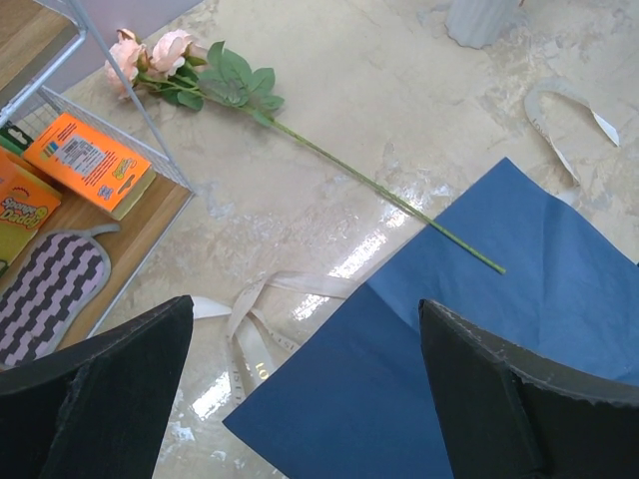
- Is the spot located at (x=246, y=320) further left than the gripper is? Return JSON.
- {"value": true}
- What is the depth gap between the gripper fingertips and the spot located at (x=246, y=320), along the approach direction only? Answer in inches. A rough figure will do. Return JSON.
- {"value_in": 6}
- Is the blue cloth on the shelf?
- No, it's on the floor.
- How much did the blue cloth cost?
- I can't tell the blue cloth's price from the photo.
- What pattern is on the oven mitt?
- It has a repeating pattern of dark and pale purplish-grey shapes.
